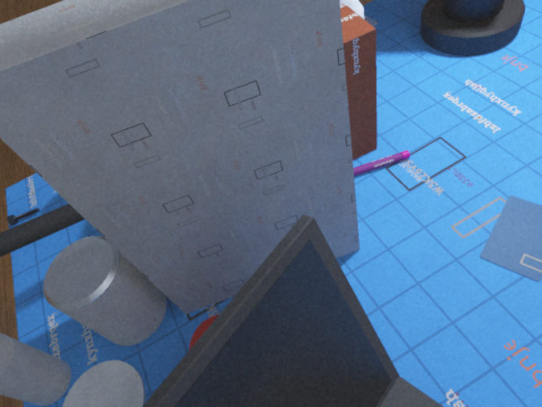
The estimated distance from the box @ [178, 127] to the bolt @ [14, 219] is 45 cm.
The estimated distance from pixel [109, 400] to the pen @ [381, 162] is 39 cm.
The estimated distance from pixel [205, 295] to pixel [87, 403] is 15 cm.
